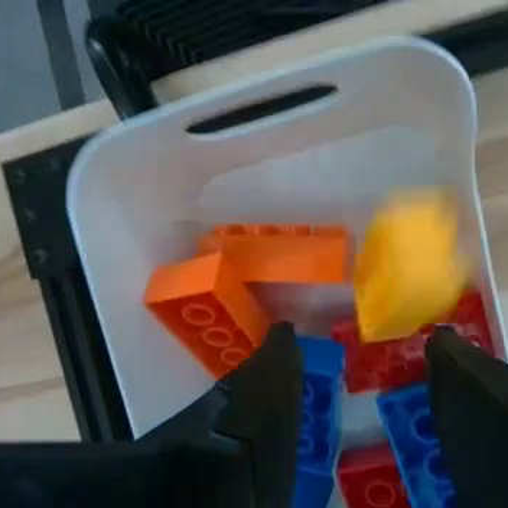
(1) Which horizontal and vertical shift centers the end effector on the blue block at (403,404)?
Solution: 2.1 centimeters right / 5.8 centimeters down
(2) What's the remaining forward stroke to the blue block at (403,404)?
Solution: ~5.6 centimeters
